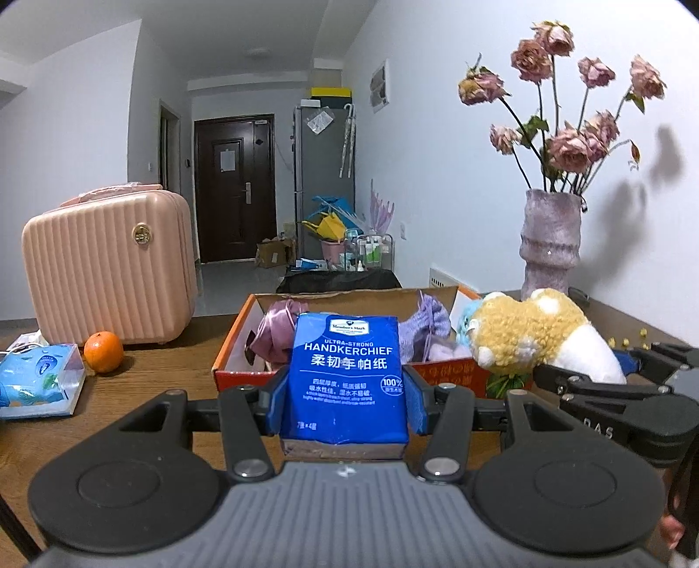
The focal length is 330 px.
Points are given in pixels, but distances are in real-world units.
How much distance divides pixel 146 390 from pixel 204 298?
2988 millimetres

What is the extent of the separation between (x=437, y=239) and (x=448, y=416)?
5.055 ft

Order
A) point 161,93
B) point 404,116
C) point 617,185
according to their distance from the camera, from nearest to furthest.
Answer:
point 617,185
point 404,116
point 161,93

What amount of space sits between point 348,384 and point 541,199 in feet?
1.93

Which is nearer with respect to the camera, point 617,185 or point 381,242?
point 617,185

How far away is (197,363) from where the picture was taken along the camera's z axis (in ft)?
1.36

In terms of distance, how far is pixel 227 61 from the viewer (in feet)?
10.22

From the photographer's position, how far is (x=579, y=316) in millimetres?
202

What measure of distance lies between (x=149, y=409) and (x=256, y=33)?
12.264 feet

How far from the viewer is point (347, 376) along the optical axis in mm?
136

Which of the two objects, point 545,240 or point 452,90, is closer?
point 545,240

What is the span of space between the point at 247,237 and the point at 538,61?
15.312ft

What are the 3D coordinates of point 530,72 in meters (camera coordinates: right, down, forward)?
(0.287, -0.346, 0.367)

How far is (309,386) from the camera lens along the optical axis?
13.1 cm

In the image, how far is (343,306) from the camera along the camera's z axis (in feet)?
1.63

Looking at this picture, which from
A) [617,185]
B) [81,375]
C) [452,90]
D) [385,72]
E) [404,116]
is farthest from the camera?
[385,72]

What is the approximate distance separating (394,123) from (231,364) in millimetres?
1997

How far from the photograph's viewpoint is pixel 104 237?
37.3 centimetres

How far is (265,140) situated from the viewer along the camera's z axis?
13.989 feet

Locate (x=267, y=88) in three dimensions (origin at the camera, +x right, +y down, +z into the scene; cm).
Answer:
(-116.6, -294.2, 396.3)

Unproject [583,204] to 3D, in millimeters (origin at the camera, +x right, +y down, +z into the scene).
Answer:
(477, -178, 517)

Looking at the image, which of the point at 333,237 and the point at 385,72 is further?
the point at 333,237

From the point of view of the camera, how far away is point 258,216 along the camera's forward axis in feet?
15.04
